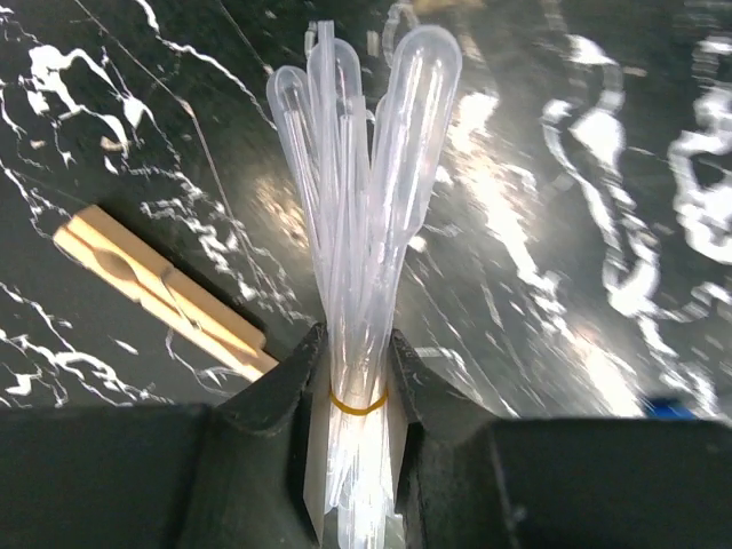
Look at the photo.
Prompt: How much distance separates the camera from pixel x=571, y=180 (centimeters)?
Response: About 17.4 centimeters.

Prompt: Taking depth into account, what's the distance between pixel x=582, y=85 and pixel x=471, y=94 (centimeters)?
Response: About 4.0 centimeters.

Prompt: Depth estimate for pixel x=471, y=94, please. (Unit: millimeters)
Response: About 160 millimeters.

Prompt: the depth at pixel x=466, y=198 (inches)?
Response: About 7.0 inches.

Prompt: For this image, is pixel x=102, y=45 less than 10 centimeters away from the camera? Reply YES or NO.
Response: NO.

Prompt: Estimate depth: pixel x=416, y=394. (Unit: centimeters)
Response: About 8.9 centimeters.

